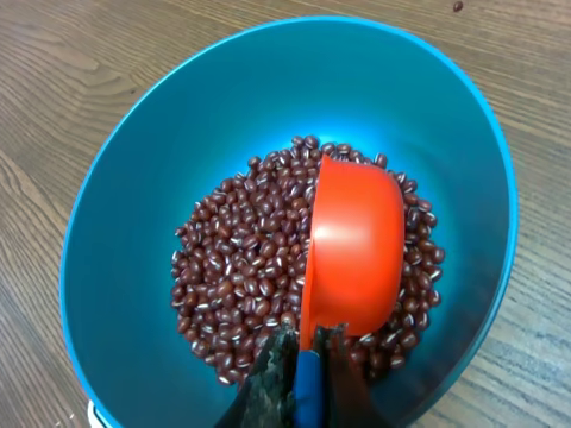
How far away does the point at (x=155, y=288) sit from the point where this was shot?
Approximately 18.5 centimeters.
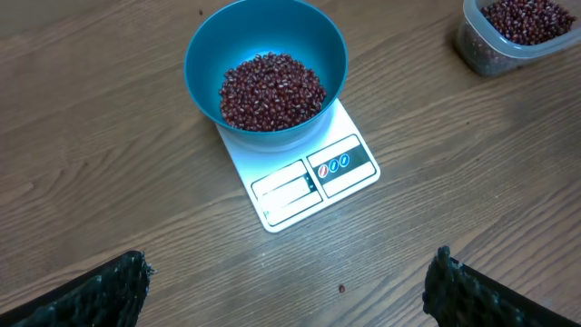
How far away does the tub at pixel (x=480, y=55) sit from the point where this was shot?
Approximately 37.5 centimeters.
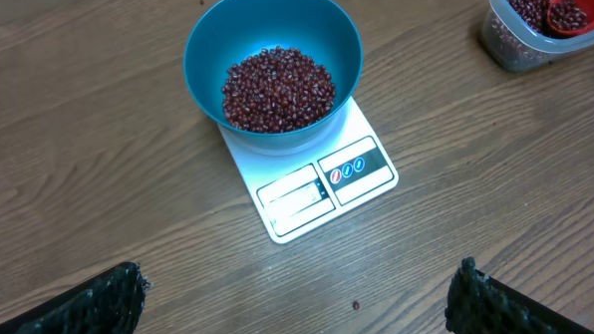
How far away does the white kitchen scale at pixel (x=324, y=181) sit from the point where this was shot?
Approximately 34.7 centimeters.
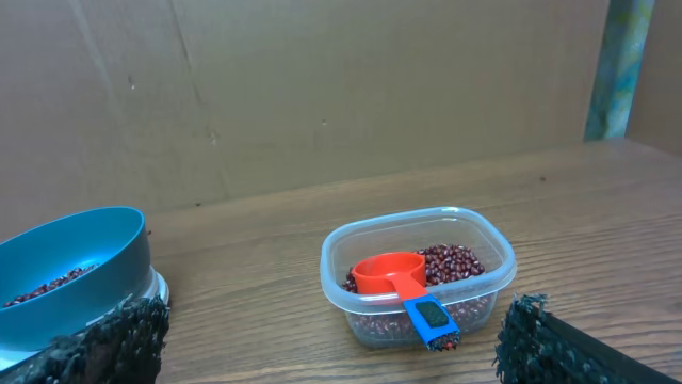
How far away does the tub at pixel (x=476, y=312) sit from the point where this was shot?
Approximately 27.9 centimeters.
